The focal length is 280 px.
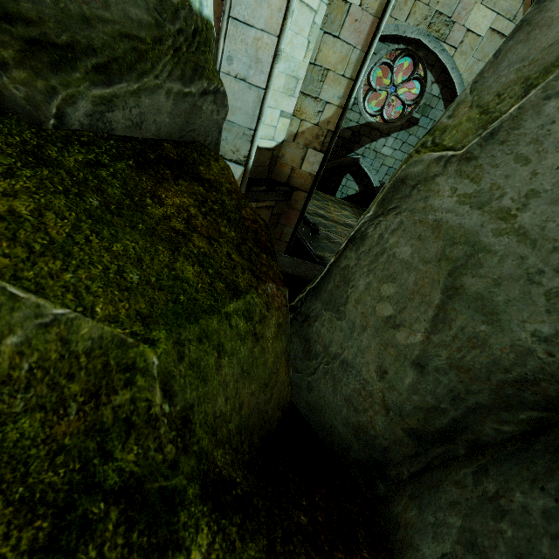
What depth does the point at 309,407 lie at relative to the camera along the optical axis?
182 centimetres

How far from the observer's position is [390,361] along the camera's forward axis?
4.09 ft

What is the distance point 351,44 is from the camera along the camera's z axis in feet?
14.9

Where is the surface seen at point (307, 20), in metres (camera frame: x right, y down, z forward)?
(0.41, -3.89, 4.20)

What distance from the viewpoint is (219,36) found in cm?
353

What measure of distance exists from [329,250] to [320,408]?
26.6ft

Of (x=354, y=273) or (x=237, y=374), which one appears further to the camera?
(x=354, y=273)

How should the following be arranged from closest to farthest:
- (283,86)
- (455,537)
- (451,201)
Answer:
(455,537)
(451,201)
(283,86)

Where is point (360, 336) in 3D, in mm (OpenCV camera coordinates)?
(408, 289, 1412)

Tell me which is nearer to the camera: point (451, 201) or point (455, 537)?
point (455, 537)

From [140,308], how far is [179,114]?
1.23 meters

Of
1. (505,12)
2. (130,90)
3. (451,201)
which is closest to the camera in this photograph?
(451,201)

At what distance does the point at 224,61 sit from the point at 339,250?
363 centimetres

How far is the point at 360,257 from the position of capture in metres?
1.41

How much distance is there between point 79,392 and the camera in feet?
2.31

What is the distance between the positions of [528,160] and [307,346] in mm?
1401

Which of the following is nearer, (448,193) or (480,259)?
(480,259)

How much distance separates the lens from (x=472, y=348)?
100 centimetres

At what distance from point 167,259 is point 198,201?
0.48 metres

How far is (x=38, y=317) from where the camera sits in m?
0.70

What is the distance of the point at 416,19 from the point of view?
34.8 ft

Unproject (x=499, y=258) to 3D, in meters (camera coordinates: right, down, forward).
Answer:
(0.74, -0.07, 0.94)

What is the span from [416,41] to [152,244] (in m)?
14.8
